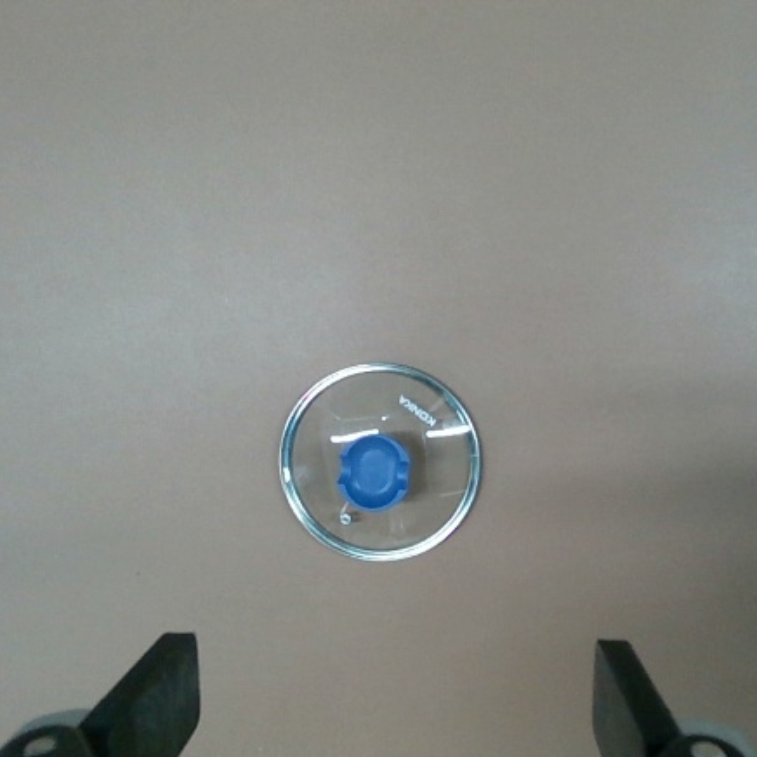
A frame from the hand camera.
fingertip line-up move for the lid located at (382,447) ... Left by 3 cm / up by 1 cm
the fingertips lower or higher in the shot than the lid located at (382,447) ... Lower
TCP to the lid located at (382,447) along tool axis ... 37 cm
